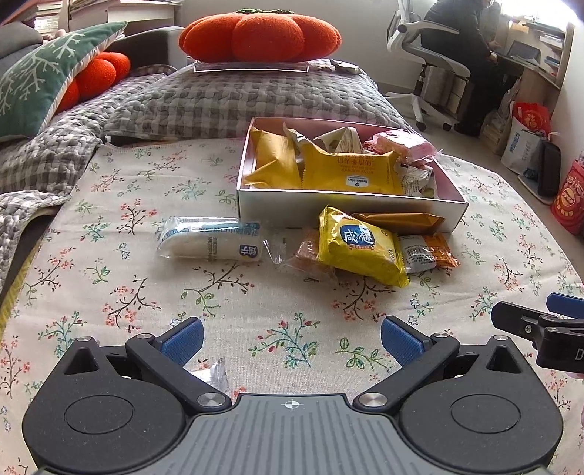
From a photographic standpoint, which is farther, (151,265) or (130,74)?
(130,74)

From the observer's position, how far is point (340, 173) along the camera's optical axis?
275 millimetres

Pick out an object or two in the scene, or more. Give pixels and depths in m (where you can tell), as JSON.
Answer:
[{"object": "box", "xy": [348, 210]}, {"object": "counter", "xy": [107, 293], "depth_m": 0.202}]

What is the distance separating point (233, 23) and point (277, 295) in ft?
1.674

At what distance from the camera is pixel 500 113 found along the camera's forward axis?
1304 mm

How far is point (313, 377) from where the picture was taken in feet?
0.570

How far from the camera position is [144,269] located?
225mm

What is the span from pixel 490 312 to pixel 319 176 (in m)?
0.223

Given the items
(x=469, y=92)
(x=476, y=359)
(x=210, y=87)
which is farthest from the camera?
(x=469, y=92)

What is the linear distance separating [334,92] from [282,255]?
33.9cm

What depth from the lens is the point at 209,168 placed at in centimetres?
34.7

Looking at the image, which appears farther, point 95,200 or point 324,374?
point 95,200

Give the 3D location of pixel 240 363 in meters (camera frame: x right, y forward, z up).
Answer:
(-0.036, 0.177, -0.088)

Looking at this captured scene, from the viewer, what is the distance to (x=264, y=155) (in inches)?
11.77

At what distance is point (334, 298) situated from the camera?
22.2 centimetres

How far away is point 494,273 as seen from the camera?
248 millimetres

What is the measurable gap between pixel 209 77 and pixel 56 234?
398mm

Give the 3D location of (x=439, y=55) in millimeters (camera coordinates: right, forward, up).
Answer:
(826, 1152, 1049)
